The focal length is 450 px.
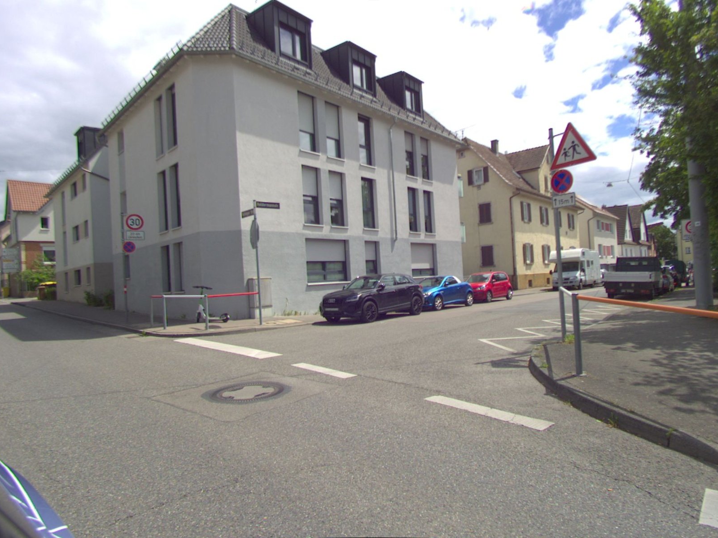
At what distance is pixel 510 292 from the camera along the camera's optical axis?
22702mm

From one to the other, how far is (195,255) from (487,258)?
2442cm

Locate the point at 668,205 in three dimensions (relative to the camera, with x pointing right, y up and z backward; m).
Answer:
(16.12, 3.22, -22.62)

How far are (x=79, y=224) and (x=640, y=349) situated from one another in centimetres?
3224

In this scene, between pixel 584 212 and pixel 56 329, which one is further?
pixel 584 212

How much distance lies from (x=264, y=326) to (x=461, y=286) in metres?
8.88

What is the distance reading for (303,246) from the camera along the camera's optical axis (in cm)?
1723

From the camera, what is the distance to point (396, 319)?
47.5 feet

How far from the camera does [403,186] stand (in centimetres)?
2253

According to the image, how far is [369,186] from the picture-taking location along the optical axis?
20.9 m

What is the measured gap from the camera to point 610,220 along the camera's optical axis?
186 ft

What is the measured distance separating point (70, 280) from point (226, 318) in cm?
2344

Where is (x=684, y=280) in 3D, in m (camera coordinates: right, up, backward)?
(23.04, -0.80, -30.78)

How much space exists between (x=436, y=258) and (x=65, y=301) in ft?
88.3

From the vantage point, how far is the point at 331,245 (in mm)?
18781

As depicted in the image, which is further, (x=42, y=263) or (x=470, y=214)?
(x=42, y=263)

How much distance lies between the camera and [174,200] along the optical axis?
56.1ft

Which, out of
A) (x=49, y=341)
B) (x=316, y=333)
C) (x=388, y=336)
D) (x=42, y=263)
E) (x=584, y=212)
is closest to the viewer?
(x=388, y=336)

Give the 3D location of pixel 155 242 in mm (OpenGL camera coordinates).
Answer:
(-8075, 1016, -18158)

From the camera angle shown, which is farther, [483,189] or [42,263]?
[42,263]

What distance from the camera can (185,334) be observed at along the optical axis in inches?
491

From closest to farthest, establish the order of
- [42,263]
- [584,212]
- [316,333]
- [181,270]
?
[316,333] < [181,270] < [42,263] < [584,212]

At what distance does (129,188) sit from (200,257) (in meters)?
7.75
